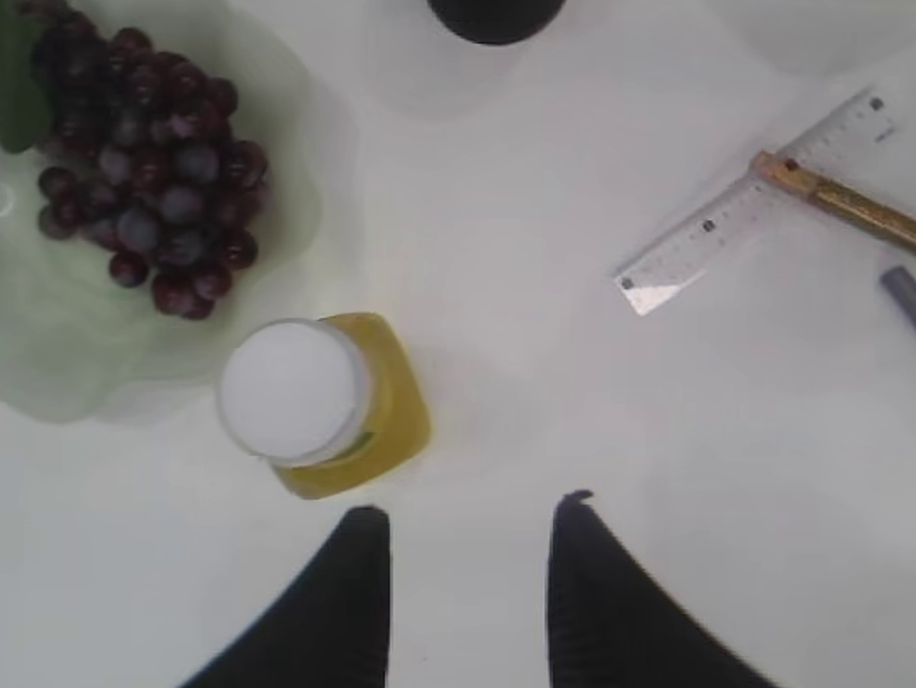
I need the approach-axis distance from the fingertips to the grape @ 194,160.
Answer:
26.4 centimeters
How far laterally do the gripper fingers have to travel to be aligned with the grape @ 194,160?
Answer:
11.7 centimeters to the left
Alignment to the bottle @ 489,5, two components please: lateral and vertical.
Answer:
1.3 centimeters to the right, 8.3 centimeters up
In the wrist cam view, is the grape @ 194,160 up or down from where the gripper points, and by how much?
Answer:
1.9 centimeters up
How much does the wrist need to advance for the fingertips to be even with the bottle @ 489,5?
Answer:
33.8 centimeters
